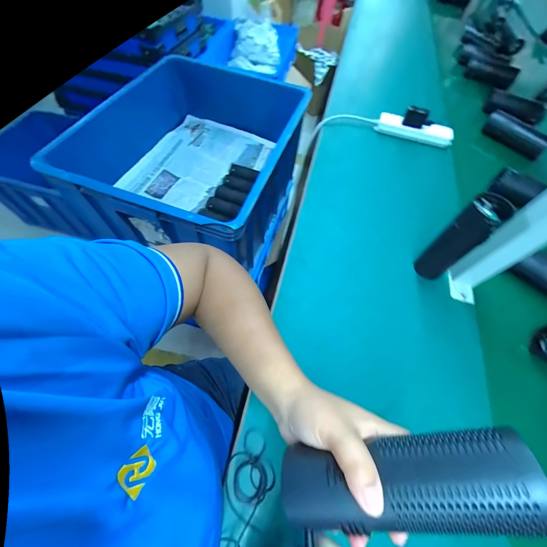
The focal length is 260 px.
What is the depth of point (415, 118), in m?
0.652
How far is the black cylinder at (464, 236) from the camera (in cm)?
41.7
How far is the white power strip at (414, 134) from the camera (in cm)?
68.2
